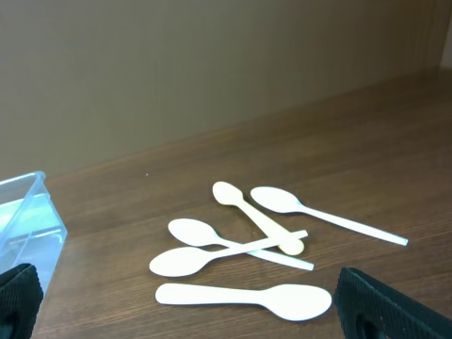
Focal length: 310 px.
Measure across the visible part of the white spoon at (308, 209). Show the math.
True size ≈ 17.7 cm
Edges: (252, 191), (407, 243)
Apparent size = √((407 − 252)² + (243 − 191)²) = 163 px
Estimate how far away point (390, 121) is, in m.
0.484
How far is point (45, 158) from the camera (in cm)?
62.1
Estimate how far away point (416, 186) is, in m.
0.348
